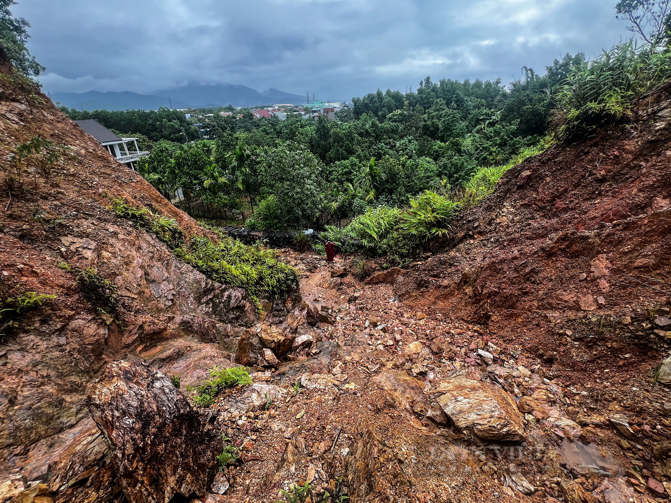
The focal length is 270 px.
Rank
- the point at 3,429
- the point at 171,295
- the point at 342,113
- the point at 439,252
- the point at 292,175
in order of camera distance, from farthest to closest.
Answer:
the point at 342,113 > the point at 292,175 > the point at 439,252 > the point at 171,295 > the point at 3,429

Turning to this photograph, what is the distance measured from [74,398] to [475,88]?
68.2 metres

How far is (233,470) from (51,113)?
26.8 ft

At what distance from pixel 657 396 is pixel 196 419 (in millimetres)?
4734

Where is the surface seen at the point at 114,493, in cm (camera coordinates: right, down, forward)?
(-176, 192, 213)

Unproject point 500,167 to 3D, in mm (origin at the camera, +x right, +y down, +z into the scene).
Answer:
(6425, -3339, 10893)

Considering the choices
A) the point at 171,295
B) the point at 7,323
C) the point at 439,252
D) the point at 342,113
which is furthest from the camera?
the point at 342,113

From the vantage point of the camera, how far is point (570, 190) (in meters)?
5.60

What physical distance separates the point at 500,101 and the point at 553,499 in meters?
50.3

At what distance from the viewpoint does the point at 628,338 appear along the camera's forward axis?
3528 mm

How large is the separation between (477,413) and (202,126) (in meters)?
62.6

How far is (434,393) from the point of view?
3.87m

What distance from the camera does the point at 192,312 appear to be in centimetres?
525

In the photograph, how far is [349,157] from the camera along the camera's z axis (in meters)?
24.5

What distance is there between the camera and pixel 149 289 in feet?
15.8

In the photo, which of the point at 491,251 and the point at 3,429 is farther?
the point at 491,251

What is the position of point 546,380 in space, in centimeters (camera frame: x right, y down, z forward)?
(285, 175, 383)

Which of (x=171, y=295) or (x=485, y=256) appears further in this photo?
(x=485, y=256)

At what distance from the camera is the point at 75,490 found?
6.70 feet

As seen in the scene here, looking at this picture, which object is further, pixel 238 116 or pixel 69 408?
pixel 238 116

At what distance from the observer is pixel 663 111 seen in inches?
192

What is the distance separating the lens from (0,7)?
37.0 ft

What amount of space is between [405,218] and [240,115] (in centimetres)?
7749
